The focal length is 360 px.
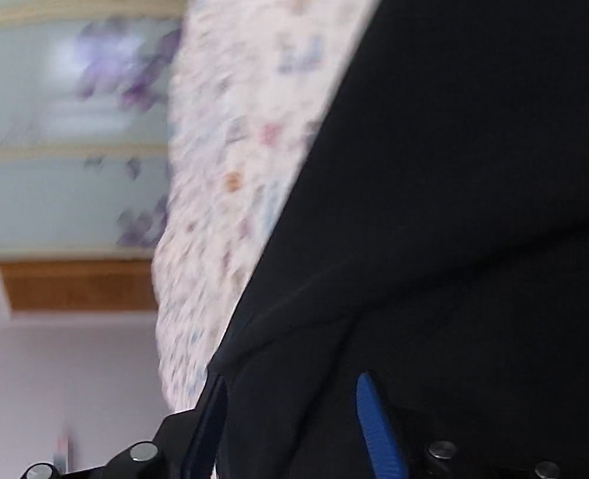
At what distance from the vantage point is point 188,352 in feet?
2.416

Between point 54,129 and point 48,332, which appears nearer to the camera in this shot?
point 54,129

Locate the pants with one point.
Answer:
(559,200)

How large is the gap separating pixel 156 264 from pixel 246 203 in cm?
104.7

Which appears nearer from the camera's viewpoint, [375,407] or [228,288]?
[375,407]

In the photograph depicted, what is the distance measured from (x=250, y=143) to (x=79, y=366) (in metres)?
3.158

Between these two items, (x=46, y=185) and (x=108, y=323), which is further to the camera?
(x=108, y=323)

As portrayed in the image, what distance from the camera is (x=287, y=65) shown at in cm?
26.7

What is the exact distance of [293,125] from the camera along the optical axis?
257 mm

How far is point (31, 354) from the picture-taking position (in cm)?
254.0

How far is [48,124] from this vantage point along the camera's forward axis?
1.651 metres

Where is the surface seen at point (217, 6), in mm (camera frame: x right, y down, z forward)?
(-157, -495, 640)

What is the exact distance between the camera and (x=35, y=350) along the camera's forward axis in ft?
8.487

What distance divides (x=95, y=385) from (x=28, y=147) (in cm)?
196.0

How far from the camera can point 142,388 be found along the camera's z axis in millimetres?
2669

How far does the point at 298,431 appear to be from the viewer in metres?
0.211

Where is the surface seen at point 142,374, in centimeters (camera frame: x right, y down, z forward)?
(-132.3, 113.0, 278.9)

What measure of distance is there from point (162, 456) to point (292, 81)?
254 millimetres
